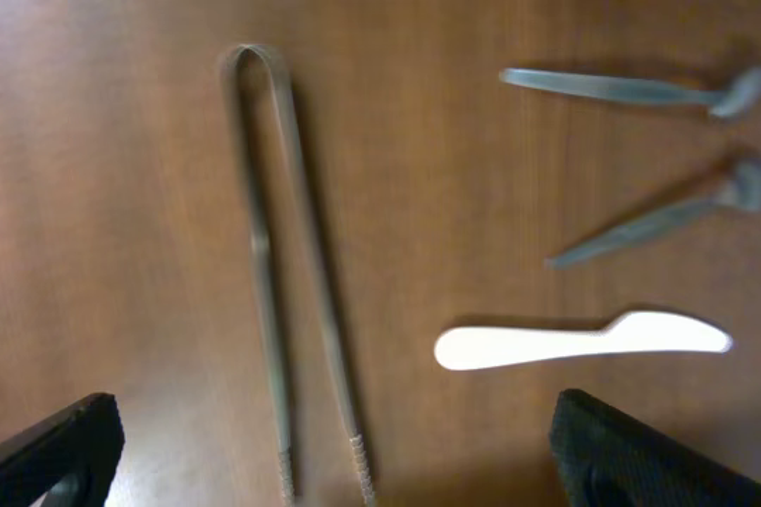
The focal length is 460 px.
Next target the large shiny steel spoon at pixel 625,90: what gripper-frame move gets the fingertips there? Right: 13.7 centimetres, up: 4.7 centimetres and forward: 15.8 centimetres
